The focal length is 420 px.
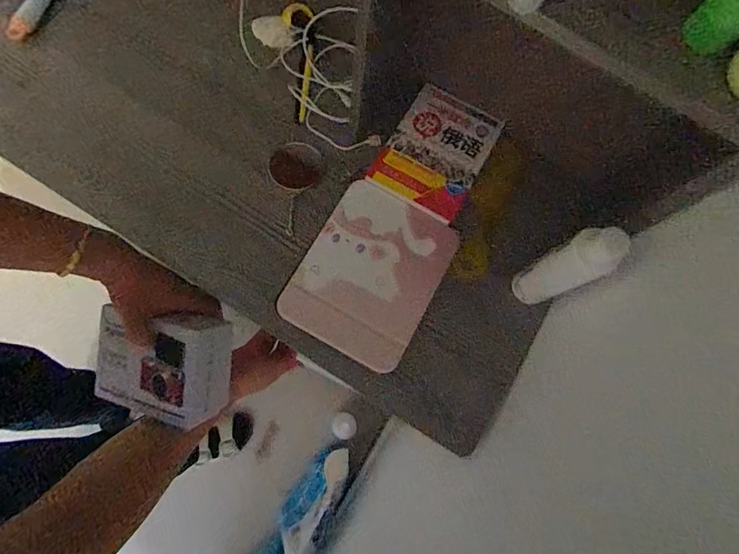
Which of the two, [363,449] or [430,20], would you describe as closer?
[430,20]

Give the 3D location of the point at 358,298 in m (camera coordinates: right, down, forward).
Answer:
(-0.012, 0.025, 0.485)

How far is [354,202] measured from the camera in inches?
20.36

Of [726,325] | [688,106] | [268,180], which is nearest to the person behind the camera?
[688,106]

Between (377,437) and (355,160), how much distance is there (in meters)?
0.744

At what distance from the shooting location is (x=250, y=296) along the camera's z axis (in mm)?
481

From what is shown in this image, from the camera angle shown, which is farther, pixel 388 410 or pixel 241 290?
pixel 388 410

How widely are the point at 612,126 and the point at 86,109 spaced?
0.661 m

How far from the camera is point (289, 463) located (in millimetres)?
1019

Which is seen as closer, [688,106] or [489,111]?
[688,106]

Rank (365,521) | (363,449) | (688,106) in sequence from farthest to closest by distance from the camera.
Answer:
(363,449), (365,521), (688,106)

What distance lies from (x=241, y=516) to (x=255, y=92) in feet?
3.032

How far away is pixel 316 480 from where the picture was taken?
3.000 ft

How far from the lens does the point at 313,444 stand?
3.372ft

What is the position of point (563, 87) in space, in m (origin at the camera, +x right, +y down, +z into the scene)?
(0.244, -0.239, 0.530)

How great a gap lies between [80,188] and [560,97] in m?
0.610

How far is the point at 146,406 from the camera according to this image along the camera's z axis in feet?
1.521

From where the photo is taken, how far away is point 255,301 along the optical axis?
1.570ft

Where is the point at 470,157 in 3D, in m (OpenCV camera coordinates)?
(0.129, -0.152, 0.538)

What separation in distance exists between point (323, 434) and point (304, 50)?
2.737 feet

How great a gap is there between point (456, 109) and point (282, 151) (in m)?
0.235

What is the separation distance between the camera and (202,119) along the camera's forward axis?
1.810 feet

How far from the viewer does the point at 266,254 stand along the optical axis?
1.633 feet
